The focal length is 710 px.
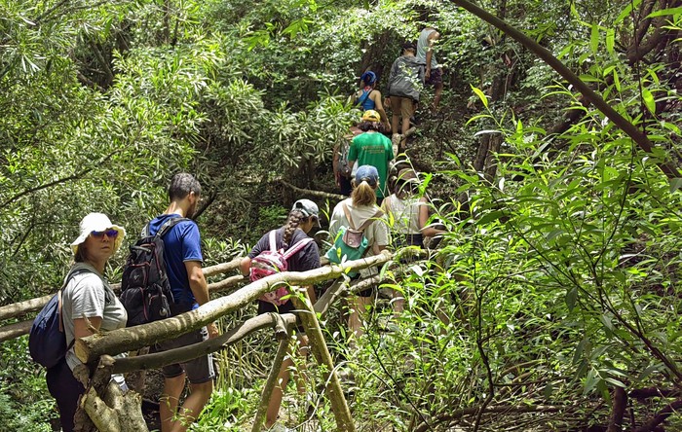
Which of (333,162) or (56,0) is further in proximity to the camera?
(333,162)

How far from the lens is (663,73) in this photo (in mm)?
5805

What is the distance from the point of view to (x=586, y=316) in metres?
2.02

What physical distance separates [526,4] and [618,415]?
6223 millimetres

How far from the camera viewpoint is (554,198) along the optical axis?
80.0 inches

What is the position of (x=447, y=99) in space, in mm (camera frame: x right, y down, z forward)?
(1776, -1938, 11875)

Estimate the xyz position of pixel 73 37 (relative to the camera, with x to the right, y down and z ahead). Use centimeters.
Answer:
(-203, -135, 540)

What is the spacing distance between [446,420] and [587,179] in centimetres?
115

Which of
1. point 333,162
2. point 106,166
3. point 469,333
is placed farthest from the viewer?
point 333,162

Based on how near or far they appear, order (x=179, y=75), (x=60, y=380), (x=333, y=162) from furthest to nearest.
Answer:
(x=333, y=162) > (x=179, y=75) > (x=60, y=380)

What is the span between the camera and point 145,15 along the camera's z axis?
9047 millimetres

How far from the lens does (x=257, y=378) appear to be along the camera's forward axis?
18.9 ft

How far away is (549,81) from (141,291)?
193 inches

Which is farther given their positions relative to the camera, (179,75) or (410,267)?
(179,75)

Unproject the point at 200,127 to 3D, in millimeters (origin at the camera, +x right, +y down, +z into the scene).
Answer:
(-1719, -1077, 8711)

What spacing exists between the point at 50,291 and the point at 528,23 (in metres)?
5.12

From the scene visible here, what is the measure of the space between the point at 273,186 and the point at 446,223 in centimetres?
823

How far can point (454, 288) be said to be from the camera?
275 cm

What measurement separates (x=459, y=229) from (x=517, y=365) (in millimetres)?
557

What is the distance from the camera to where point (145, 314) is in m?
4.09

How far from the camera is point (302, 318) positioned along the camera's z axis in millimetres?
3502

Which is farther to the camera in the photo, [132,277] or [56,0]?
[56,0]

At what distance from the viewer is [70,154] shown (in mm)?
5934
